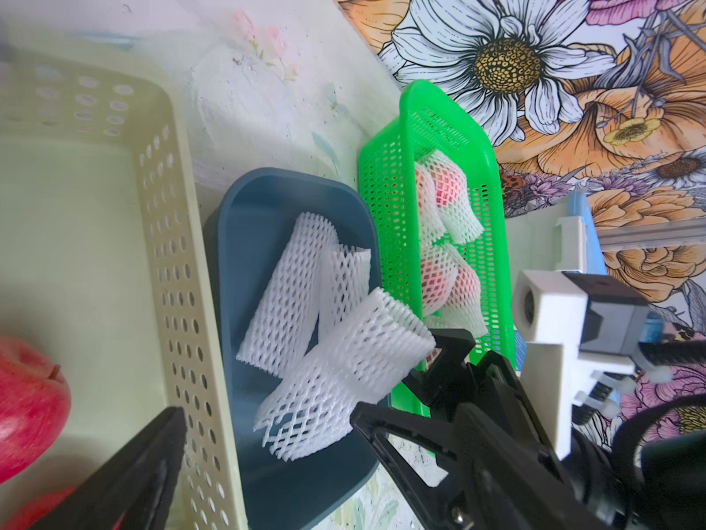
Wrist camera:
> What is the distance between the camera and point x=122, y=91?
It's roughly 0.139 metres from the lens.
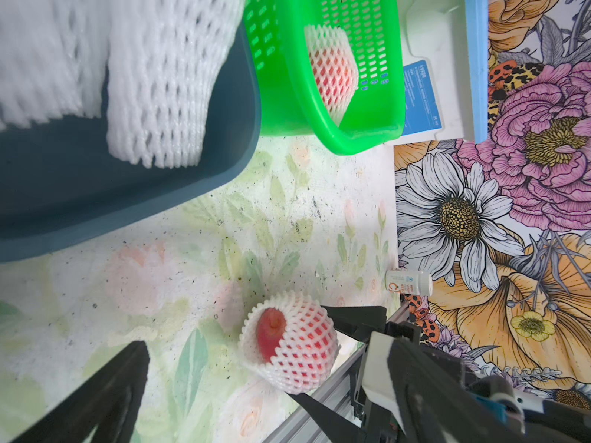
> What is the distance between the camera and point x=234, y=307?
It's roughly 0.210 metres from the lens.
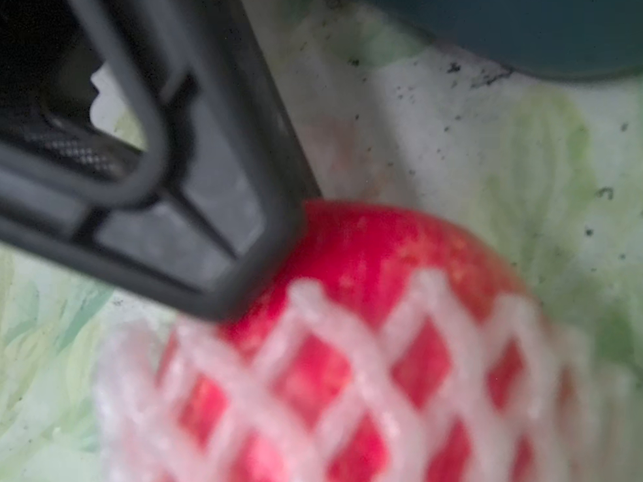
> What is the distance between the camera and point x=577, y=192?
It's roughly 0.108 metres from the lens.
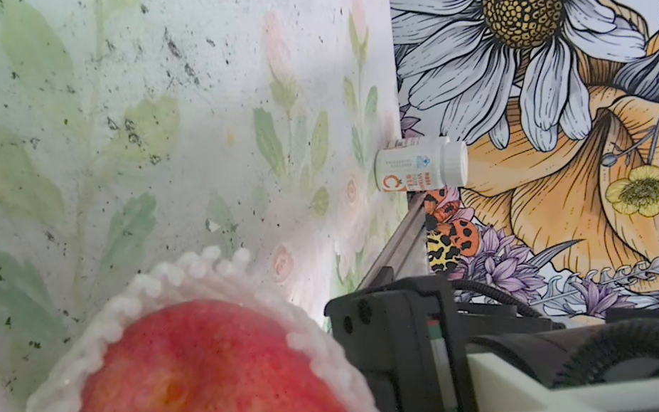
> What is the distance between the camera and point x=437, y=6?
It's roughly 0.661 metres from the lens.
